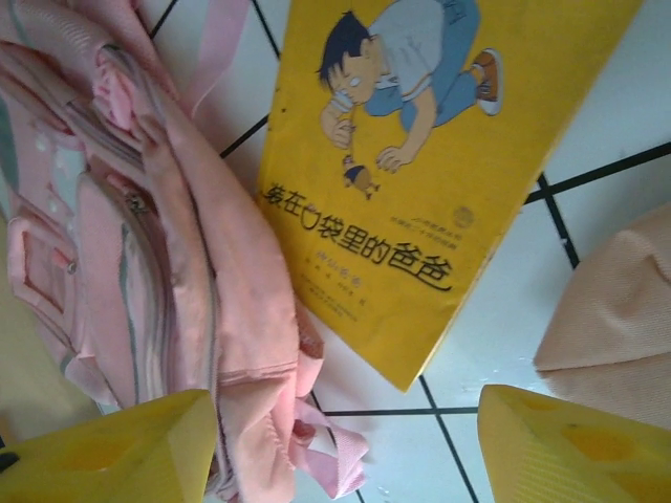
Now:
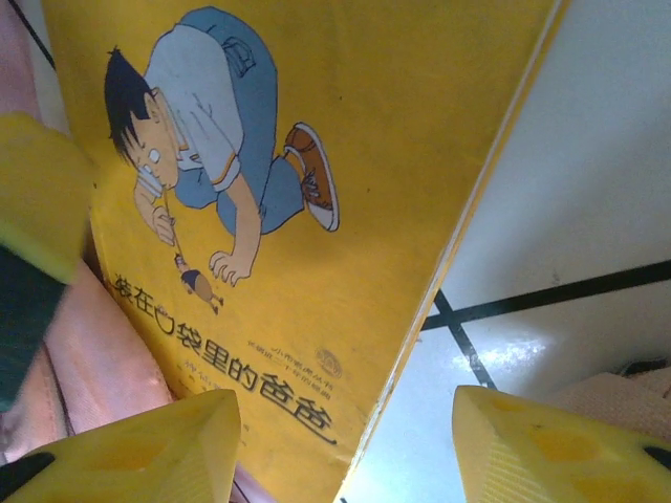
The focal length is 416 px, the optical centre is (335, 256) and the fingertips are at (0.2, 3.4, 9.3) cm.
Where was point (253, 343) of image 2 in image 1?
[395, 218]
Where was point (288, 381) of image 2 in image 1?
[419, 245]
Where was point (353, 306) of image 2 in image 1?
[496, 166]
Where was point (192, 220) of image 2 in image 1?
[372, 126]
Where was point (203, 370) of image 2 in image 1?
[335, 256]
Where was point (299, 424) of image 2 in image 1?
[418, 283]
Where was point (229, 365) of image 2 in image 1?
[364, 244]
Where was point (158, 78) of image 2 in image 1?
[382, 28]
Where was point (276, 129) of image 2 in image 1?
[467, 54]
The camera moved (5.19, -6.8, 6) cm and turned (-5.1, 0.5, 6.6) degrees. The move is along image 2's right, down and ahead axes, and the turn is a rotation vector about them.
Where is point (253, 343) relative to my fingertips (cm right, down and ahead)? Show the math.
Same point in image 1: (395, 218)
Lens distortion: small
Corrected for the turn = (395, 218) rotated by (5.1, -0.5, -6.6) degrees = (385, 174)
Parallax in y = 174 - 343 = -169 px
Pixels from centre = 174 - 256 = -82 px
Depth = (focal length * move down - pixels from centre * move ahead) / parallax = (416 * (-6.8) - (-82) * 6) / (-169) = (-2828.8 - (-492)) / (-169) = -2336.8 / (-169) = 13.8 cm
Right of the camera = (x - centre x) * depth / focal length = (253 - 335) * 13.8 / 416 = -2.7 cm
Down from the camera = (y - centre y) * depth / focal length = (343 - 256) * 13.8 / 416 = 2.9 cm
From the fingertips = (right, down, depth) - fingertips = (-2.7, 2.9, 13.8) - (0.2, 3.4, 9.3) = (-2.9, -0.5, 4.5) cm
Would closing now pinch that exact spot? no
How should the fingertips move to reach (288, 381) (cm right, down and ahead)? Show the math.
Same point in image 1: (419, 245)
Lens distortion: small
Corrected for the turn = (419, 245) rotated by (5.1, -0.5, -6.6) degrees = (412, 198)
Parallax in y = 198 - 381 = -183 px
Pixels from centre = 198 - 256 = -58 px
Depth = (focal length * move down - pixels from centre * move ahead) / parallax = (416 * (-6.8) - (-58) * 6) / (-183) = (-2828.8 - (-348)) / (-183) = -2480.8 / (-183) = 13.6 cm
Right of the camera = (x - centre x) * depth / focal length = (288 - 335) * 13.6 / 416 = -1.5 cm
Down from the camera = (y - centre y) * depth / focal length = (381 - 256) * 13.6 / 416 = 4.1 cm
From the fingertips = (right, down, depth) - fingertips = (-1.5, 4.1, 13.6) - (0.2, 3.4, 9.3) = (-1.7, 0.7, 4.3) cm
Would closing now pinch that exact spot? no
